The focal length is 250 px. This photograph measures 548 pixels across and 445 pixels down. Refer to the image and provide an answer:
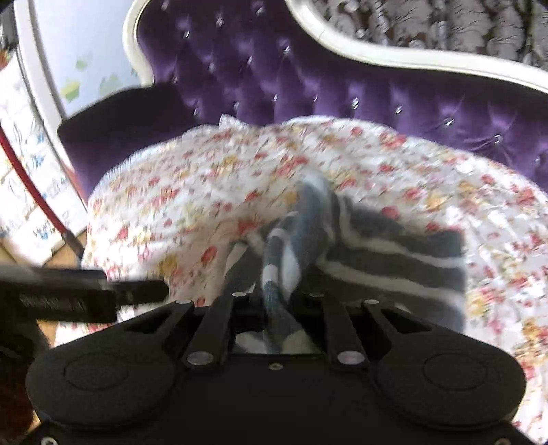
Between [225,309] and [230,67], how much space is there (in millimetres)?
617

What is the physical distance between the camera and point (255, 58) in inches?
19.80

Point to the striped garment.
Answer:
(394,260)

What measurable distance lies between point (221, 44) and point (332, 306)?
2.085ft

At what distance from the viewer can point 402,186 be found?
0.31 meters

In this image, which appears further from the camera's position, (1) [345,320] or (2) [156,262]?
(2) [156,262]

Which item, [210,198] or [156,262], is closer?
[156,262]

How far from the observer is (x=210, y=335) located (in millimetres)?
66

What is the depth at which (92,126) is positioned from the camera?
466 millimetres

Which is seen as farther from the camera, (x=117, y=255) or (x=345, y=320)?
(x=117, y=255)

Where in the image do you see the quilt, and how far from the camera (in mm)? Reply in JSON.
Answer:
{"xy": [206, 192], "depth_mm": 369}

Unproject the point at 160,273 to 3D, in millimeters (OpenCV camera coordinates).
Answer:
(-134, 56, 269)

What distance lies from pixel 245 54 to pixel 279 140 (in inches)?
10.42

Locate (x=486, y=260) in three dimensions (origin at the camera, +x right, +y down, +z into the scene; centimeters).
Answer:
(22.2, 3.8, 20.2)

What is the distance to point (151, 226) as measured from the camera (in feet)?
1.10

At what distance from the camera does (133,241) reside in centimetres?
32.4

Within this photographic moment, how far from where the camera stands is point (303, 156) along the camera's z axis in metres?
0.39

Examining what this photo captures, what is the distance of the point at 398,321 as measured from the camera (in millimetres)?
75

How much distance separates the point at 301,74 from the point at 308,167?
0.886 feet
